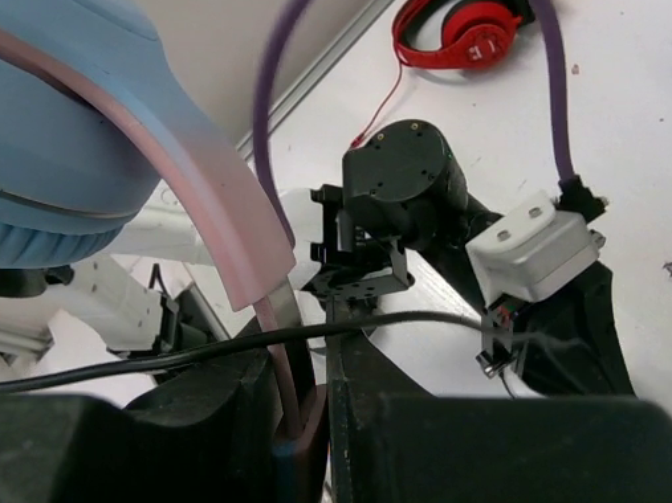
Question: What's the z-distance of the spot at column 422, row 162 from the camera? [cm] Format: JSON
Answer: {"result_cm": 30}

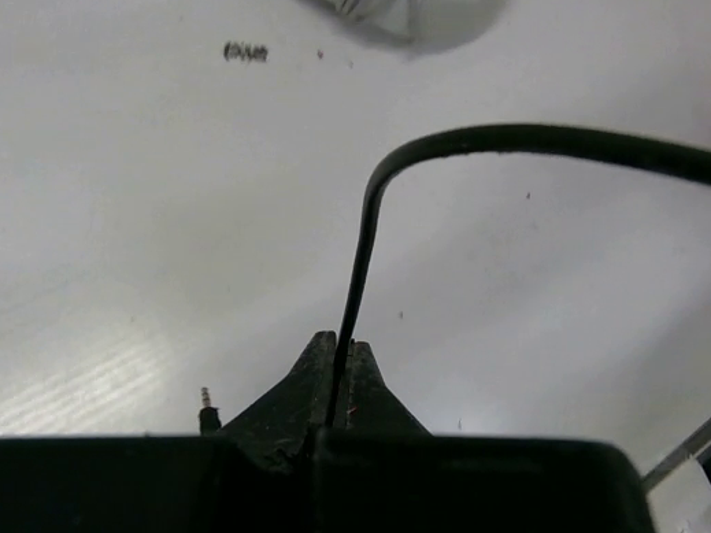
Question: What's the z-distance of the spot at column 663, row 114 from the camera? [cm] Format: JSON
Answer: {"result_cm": 45}

